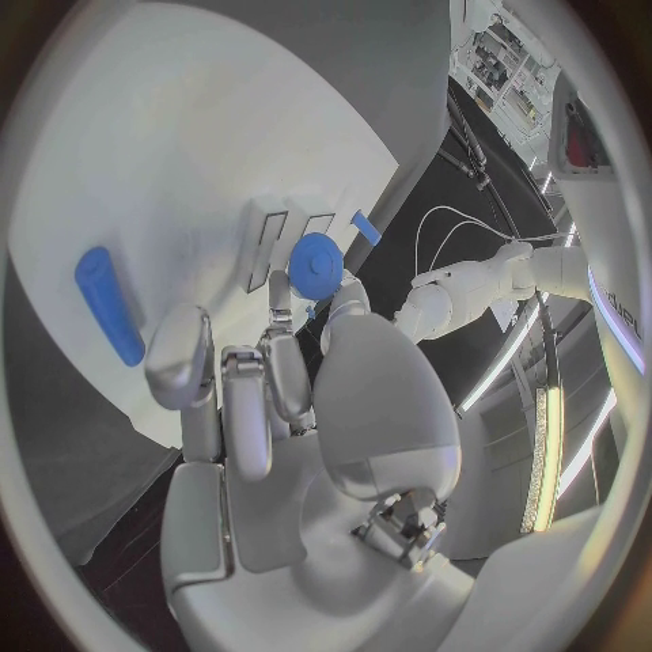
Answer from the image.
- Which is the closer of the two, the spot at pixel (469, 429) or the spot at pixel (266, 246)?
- the spot at pixel (266, 246)
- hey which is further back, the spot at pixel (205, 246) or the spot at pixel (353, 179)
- the spot at pixel (353, 179)
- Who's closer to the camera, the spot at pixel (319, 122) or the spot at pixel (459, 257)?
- the spot at pixel (319, 122)
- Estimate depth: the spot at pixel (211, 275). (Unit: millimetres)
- 96 millimetres
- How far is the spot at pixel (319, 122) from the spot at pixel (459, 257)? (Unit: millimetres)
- 751 millimetres
